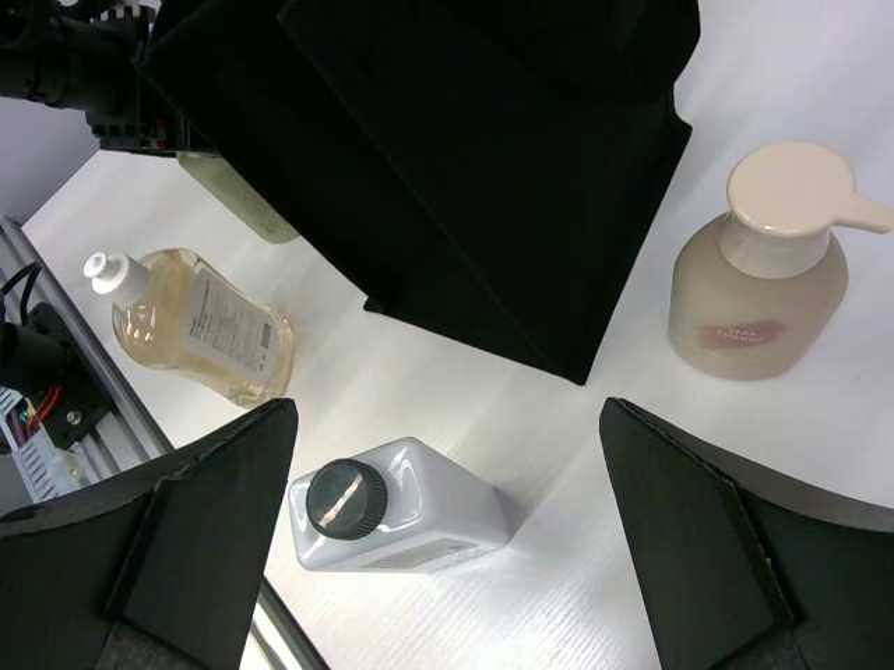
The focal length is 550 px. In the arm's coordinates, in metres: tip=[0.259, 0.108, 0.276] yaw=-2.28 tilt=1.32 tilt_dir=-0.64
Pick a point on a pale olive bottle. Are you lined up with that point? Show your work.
Pale olive bottle: at (759, 289)
Where the gripper would land if lowered vertically: (559, 525)
Error right in the picture ≈ 0.123 m
Error up in the picture ≈ 0.091 m
Picture right, in the arm's axes = (cos(yaw), sin(yaw)) = (cos(-2.28), sin(-2.28)) = (-0.651, -0.759)
Picture up, in the arm's axes = (-sin(yaw), cos(yaw)) = (0.759, -0.651)
Move = error right × picture right + error up × picture up = 0.123 × (-0.651, -0.759) + 0.091 × (0.759, -0.651) = (-0.011, -0.153) m
New position = tip + move = (0.259, 0.108) + (-0.011, -0.153) = (0.248, -0.045) m
Length of the move = √((-0.011)² + (-0.153)²) = 0.153 m
Lined up (within 0.02 m)? 0.153 ≥ 0.02, so no
